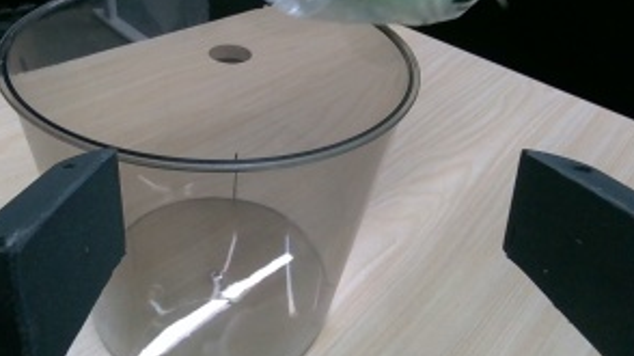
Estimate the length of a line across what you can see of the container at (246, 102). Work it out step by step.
Physical size ≈ 13.5 cm
Opposite edges: (7, 99), (351, 238)
Size in pixels = √((351 − 7)² + (238 − 99)²) = 371 px
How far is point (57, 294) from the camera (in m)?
0.07
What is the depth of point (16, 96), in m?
0.15
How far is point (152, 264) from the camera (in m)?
0.17
